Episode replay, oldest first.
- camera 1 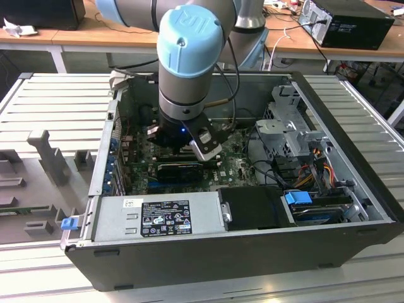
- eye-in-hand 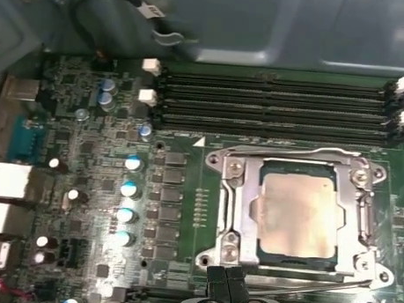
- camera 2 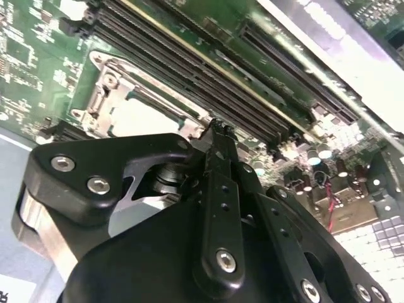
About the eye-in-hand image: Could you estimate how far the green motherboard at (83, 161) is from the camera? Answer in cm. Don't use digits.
Twenty centimetres

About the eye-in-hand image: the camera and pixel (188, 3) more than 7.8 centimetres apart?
Yep

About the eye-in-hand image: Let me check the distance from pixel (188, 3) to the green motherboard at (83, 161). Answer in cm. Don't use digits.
Eleven centimetres

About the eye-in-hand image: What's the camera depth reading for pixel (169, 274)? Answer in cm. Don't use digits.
Eighteen centimetres

